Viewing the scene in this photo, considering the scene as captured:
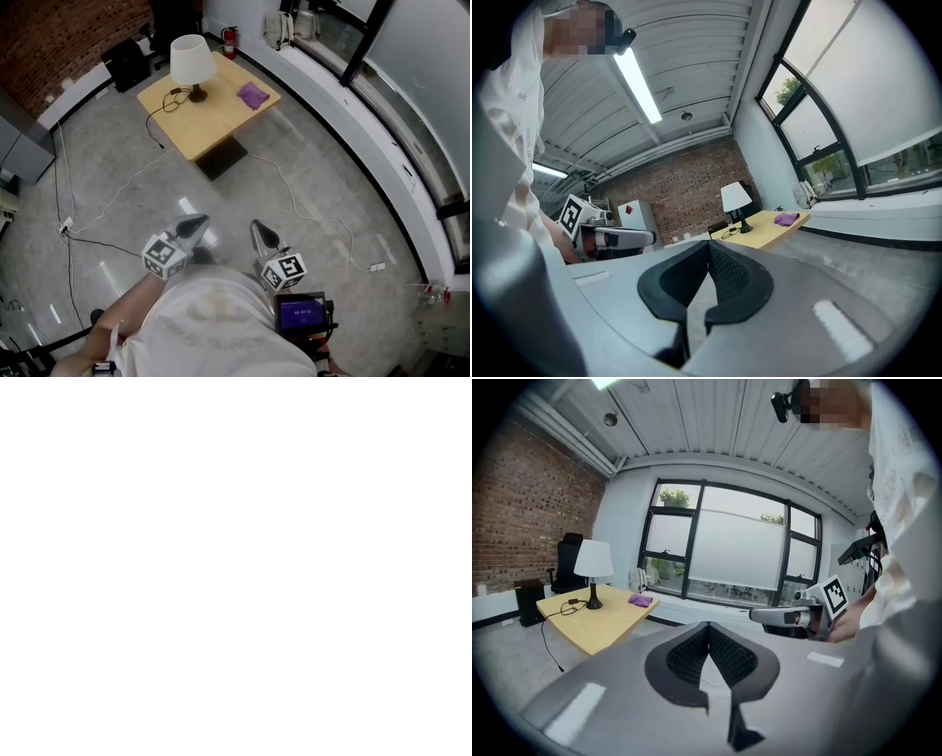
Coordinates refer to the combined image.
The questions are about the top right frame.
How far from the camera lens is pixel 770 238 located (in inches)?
20.00

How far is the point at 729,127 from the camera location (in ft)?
8.031

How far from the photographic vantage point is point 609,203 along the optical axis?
246.3 cm

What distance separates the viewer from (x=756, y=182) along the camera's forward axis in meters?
2.537

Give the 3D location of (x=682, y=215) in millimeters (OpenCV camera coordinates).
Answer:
(-621, 689, 2501)

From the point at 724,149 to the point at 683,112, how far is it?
1344mm

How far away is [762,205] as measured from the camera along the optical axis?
259.1 cm

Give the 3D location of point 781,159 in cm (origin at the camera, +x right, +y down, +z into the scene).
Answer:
(122.4, -43.6, 161.3)

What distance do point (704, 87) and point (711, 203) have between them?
2379 millimetres

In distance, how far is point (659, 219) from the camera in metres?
2.465

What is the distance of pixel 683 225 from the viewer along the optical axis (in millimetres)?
2464

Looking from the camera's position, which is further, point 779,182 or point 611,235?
point 779,182

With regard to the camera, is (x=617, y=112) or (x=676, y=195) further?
(x=676, y=195)

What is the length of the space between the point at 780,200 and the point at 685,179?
210.7 cm

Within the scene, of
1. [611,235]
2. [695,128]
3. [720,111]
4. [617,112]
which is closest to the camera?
[611,235]

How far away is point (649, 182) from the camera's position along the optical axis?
259.5 centimetres

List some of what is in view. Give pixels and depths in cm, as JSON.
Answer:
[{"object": "lamp", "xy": [735, 198], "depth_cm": 71.3}]

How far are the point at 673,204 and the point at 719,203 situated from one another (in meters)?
1.110
